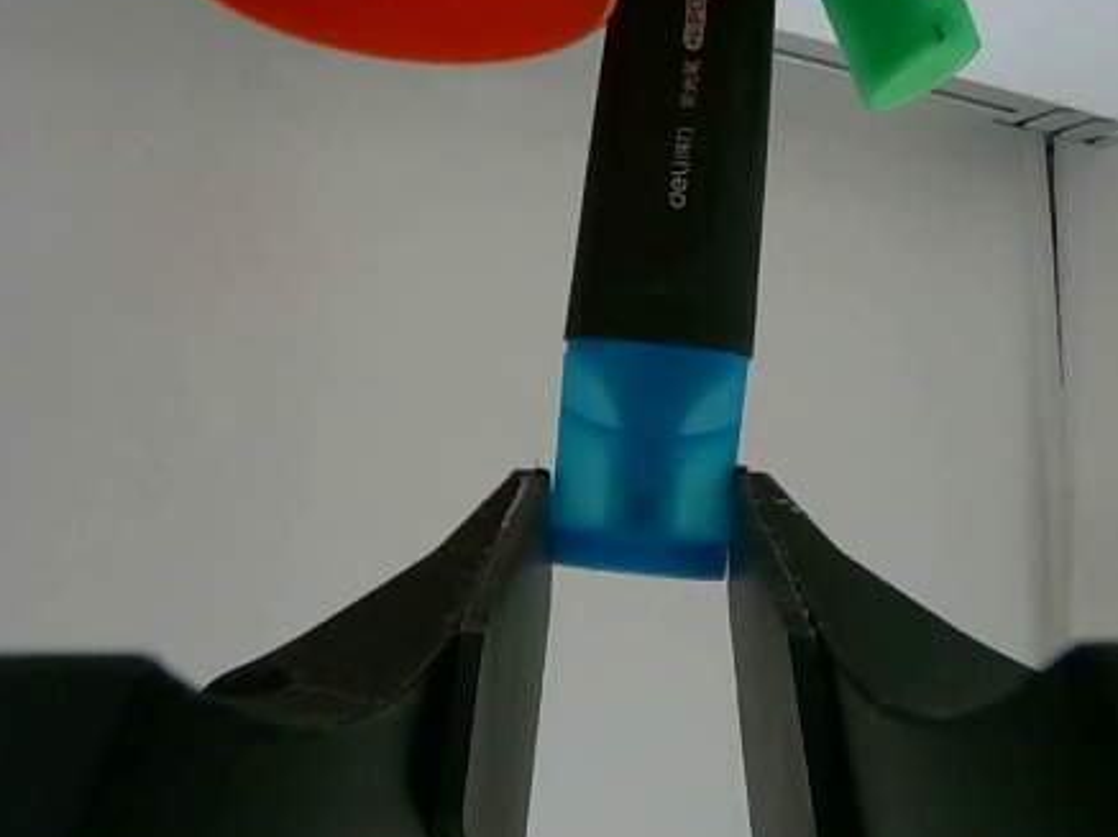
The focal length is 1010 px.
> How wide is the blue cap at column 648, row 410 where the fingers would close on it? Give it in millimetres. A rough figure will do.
22
